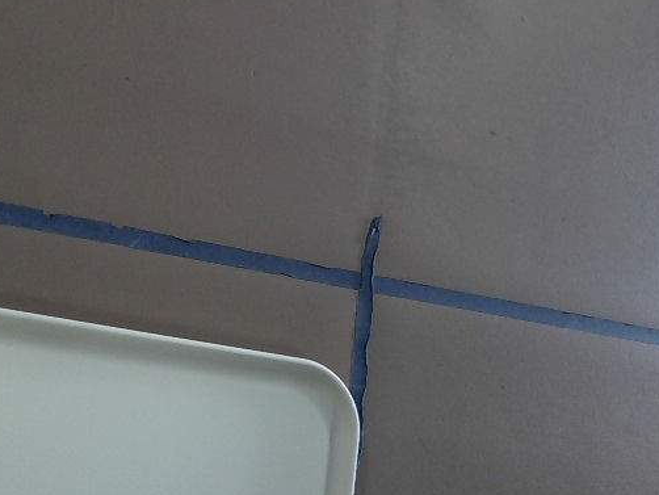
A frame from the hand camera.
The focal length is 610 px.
The distance from the camera to point 591,289 is 398 mm.
Comparing point 16,348 and point 97,78, the smaller distance from the camera belongs to point 16,348.
Point 172,437 and point 591,289 are 275 mm apart.
Seen from the camera, point 82,9 lies at a depth of 307 mm.
From the lens, point 252,82 is about 336 mm away.
The straight-line distance between point 82,9 and point 16,348 is 172 mm.
From point 252,82 to point 97,78 it is 81 mm.
